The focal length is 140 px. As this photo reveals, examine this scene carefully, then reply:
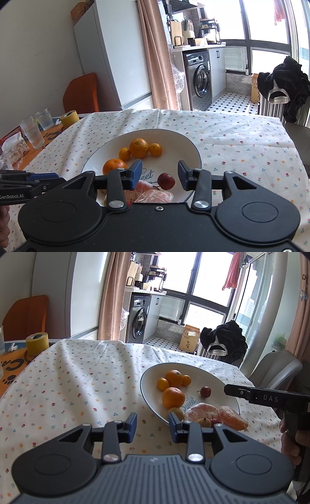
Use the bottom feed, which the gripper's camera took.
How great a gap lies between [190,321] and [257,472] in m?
2.923

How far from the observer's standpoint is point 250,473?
4.1cm

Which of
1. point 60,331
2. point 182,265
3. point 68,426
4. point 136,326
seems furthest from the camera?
point 182,265

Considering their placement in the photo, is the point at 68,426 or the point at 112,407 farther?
the point at 112,407

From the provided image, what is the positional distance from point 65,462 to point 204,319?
293.7cm

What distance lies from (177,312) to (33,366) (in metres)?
2.768

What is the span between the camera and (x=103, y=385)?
28.6 centimetres

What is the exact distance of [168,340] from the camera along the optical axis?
2.806 m

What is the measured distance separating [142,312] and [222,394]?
5.790 feet

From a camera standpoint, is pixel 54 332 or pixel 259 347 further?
pixel 259 347

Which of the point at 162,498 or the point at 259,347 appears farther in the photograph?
the point at 259,347

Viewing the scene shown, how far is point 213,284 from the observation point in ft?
6.647

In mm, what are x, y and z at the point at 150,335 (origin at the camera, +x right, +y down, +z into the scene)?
(-61, -820, 2537)

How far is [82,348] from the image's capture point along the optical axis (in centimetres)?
39.9

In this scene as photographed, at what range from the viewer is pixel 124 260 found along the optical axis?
2.811ft

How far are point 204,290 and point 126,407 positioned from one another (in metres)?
2.750

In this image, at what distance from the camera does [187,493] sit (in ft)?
0.126

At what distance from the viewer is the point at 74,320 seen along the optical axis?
2.558 ft

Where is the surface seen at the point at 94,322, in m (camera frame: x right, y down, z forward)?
(-0.466, -0.462, 1.006)

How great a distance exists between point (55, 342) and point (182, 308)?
2.619 m

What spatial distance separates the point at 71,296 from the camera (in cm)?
65.8

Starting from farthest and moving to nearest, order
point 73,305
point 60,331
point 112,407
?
1. point 60,331
2. point 73,305
3. point 112,407

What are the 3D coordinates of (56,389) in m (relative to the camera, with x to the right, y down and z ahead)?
(-0.195, 0.016, 0.244)
